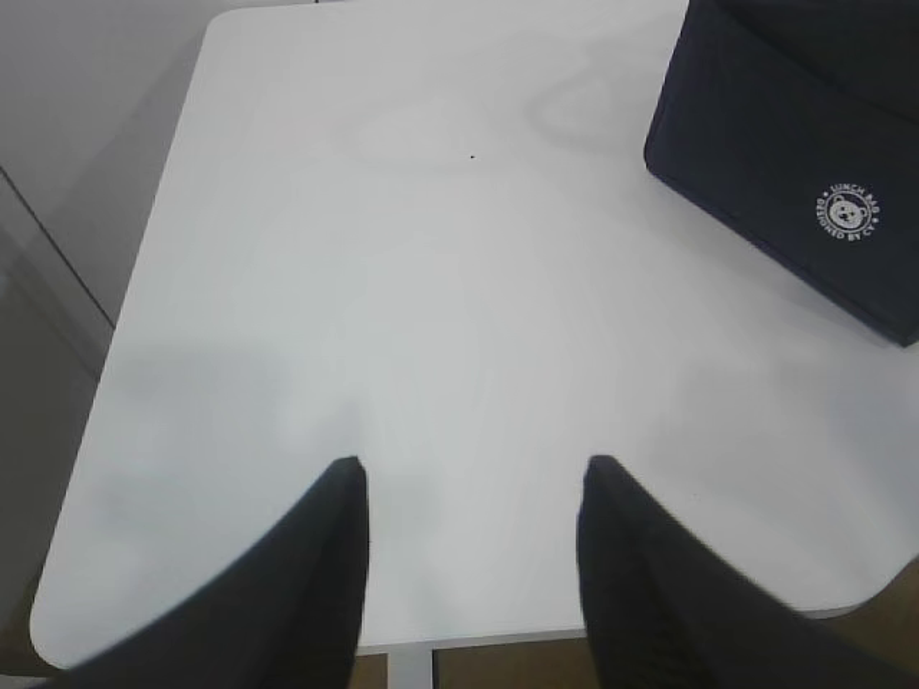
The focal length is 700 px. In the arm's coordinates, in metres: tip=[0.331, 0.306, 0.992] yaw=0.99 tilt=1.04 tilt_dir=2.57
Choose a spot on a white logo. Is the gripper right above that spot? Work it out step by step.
White logo: pixel (847, 208)
Where the gripper would land: below the picture
Offset right in the picture ≈ 0.186 m
Offset up in the picture ≈ 0.216 m
Picture right, in the arm's axes = (cos(yaw), sin(yaw)) = (cos(0.99), sin(0.99)) = (0.549, 0.836)
Picture up, in the arm's axes = (-sin(yaw), cos(yaw)) = (-0.836, 0.549)
Move = offset right × picture right + offset up × picture up = 0.186 × (0.549, 0.836) + 0.216 × (-0.836, 0.549) = (-0.078, 0.274) m
New position = tip + move = (0.331, 0.306) + (-0.078, 0.274) = (0.253, 0.580) m
Length of the move = √((-0.078)² + 0.274²) = 0.285 m
Lined up (within 0.02 m)? 0.285 ≥ 0.02, so no
